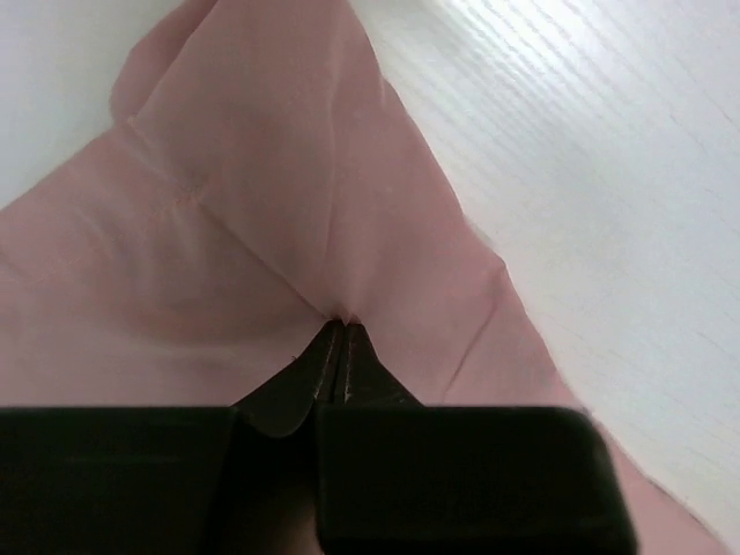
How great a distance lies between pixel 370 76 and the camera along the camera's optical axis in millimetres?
117

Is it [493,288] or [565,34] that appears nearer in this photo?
[565,34]

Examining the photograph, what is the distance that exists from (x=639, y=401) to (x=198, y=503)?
20.4cm

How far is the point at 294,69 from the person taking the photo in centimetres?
11.6

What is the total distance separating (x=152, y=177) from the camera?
12.9 cm

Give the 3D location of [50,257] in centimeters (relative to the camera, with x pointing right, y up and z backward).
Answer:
(-9.7, 0.8, -14.0)

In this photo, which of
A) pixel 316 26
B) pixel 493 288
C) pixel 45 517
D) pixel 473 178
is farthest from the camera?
pixel 493 288

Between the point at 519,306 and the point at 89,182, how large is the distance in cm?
14.2

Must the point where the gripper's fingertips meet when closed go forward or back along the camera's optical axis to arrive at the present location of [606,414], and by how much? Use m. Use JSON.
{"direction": "forward", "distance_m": 0.043}

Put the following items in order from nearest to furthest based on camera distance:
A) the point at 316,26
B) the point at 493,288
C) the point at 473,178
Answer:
the point at 316,26 → the point at 473,178 → the point at 493,288

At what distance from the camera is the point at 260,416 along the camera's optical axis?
2.94 inches

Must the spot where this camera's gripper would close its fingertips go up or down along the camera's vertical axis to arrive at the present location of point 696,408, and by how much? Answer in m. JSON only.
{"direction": "down", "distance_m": 0.038}

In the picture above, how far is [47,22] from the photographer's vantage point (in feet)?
0.353

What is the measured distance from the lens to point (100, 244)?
0.138 meters

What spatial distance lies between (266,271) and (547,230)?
91 millimetres

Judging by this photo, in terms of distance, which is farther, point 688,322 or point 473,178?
point 688,322

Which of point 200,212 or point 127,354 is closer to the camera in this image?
point 200,212

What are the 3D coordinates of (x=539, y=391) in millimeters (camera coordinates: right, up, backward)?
(70, -43, -179)

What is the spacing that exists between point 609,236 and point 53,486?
0.516 ft

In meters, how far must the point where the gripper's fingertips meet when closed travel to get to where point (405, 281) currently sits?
0.026

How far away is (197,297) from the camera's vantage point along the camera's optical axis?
0.149 m

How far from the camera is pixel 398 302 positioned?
0.152 m

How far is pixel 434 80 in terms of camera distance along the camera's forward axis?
11.9cm

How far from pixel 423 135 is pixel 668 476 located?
21.1 centimetres

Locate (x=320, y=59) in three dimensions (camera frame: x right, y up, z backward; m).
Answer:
(-0.010, 0.056, -0.114)

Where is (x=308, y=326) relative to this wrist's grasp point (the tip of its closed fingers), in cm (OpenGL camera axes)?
(-1.3, 0.1, -0.7)

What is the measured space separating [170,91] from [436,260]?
0.091m
